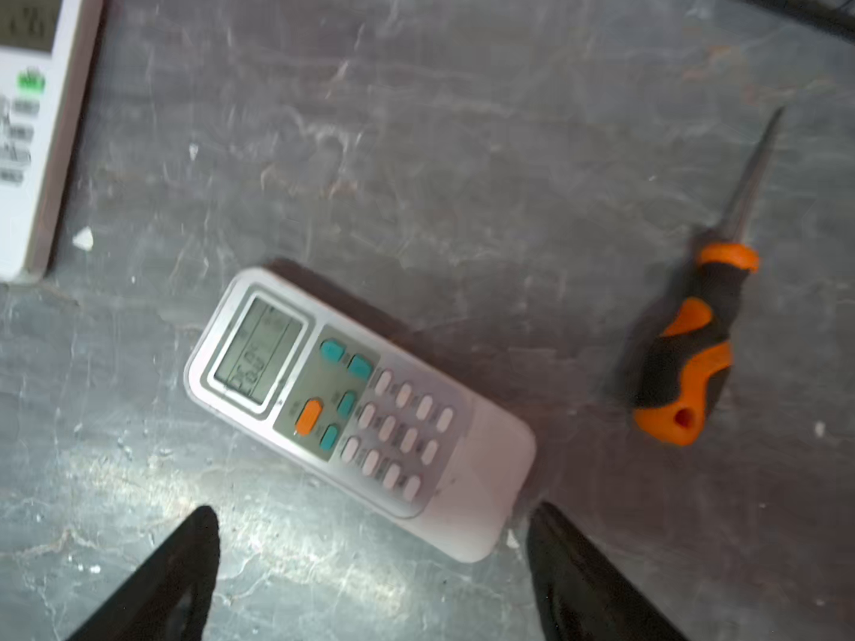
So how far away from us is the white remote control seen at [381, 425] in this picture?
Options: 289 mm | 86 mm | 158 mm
158 mm
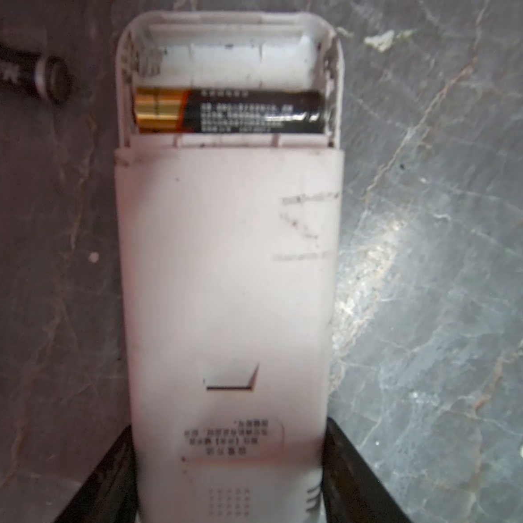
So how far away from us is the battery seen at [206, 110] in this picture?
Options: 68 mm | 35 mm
68 mm
